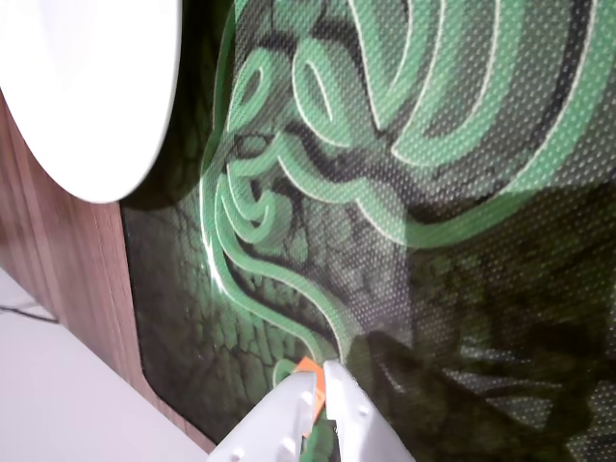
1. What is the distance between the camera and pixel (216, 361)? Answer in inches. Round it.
Somewhere near 8 in.
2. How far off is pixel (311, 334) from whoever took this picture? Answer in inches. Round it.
The depth is 6 in.
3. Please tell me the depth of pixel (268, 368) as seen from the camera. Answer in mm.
Roughly 172 mm.
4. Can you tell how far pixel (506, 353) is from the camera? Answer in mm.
Depth: 99 mm.
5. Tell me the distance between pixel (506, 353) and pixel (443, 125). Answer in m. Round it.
I get 0.07 m.
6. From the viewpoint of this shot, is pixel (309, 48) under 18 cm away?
yes
